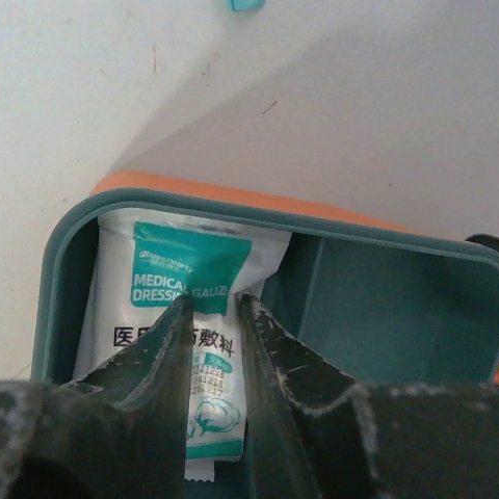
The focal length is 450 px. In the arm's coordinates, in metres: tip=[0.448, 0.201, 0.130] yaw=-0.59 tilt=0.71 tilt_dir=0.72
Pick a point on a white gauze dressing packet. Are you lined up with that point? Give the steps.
White gauze dressing packet: pixel (173, 255)
Where the gripper would land, going straight down: (215, 301)
Error right in the image: about -0.014 m
Error up in the image: about 0.018 m
Image right, in the arm's axes = (cos(yaw), sin(yaw)) = (cos(-0.59), sin(-0.59)) = (0.831, -0.556)
Image up, in the arm's axes = (-sin(yaw), cos(yaw)) = (0.556, 0.831)
Move = error right * image right + error up * image up = -0.014 * (0.831, -0.556) + 0.018 * (0.556, 0.831) = (-0.002, 0.023) m
Target = tip + move = (0.448, 0.201) + (-0.002, 0.023) = (0.446, 0.224) m
Distance to move = sqrt((-0.002)^2 + 0.023^2) = 0.023 m
Lined up (within 0.02 m)? 0.023 >= 0.02, so no
